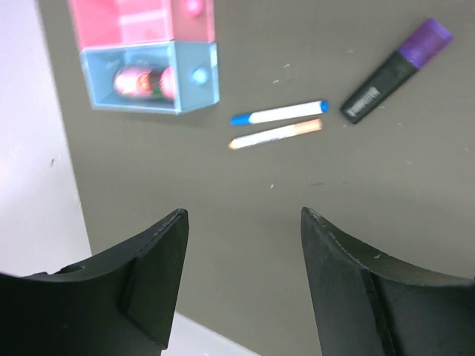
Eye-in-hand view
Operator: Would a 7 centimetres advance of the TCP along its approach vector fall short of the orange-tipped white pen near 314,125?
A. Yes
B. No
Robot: A. Yes
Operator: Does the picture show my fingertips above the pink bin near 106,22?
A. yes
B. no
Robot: B. no
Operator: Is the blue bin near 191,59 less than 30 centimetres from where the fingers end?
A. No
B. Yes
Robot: B. Yes
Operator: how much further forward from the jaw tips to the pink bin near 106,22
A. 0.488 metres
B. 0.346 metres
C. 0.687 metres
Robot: B. 0.346 metres
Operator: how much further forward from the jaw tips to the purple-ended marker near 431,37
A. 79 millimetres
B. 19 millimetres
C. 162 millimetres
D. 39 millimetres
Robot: C. 162 millimetres
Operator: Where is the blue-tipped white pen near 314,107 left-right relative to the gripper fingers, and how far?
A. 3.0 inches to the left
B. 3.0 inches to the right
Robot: B. 3.0 inches to the right
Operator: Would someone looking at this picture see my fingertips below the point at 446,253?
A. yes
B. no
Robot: B. no
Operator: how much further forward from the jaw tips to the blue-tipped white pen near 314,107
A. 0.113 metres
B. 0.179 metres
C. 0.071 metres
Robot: B. 0.179 metres
